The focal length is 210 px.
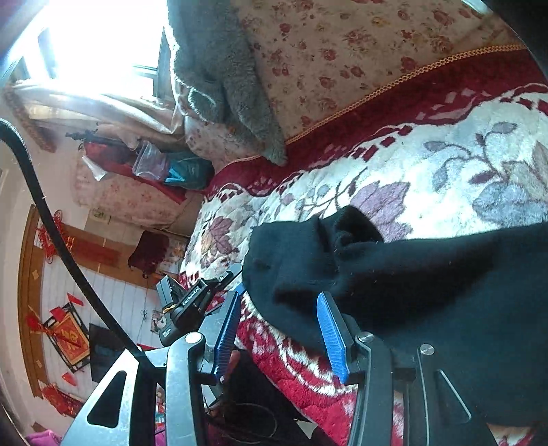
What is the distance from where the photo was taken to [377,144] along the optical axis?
0.253m

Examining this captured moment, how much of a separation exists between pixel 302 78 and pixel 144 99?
37.54 inches

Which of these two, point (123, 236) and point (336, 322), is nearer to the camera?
point (336, 322)

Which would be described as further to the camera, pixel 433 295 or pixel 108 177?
pixel 108 177

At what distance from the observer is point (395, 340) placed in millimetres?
135

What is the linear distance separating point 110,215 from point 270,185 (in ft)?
5.480

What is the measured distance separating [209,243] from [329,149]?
17.70 inches

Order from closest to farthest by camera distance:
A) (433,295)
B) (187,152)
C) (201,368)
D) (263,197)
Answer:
(201,368) → (433,295) → (263,197) → (187,152)

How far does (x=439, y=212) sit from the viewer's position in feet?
0.472

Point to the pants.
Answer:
(428, 274)

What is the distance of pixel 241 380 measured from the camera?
0.897 ft

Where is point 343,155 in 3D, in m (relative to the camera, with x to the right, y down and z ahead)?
(0.116, -0.151, 0.328)

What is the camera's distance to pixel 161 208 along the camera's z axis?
4.736 feet

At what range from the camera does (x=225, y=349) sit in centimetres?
8.1

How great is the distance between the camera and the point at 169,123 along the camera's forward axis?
2.633 feet

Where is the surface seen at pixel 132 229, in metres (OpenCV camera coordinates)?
(-1.353, -0.138, 1.653)

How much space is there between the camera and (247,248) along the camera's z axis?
57.2 cm

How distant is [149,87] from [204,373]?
4.713 ft
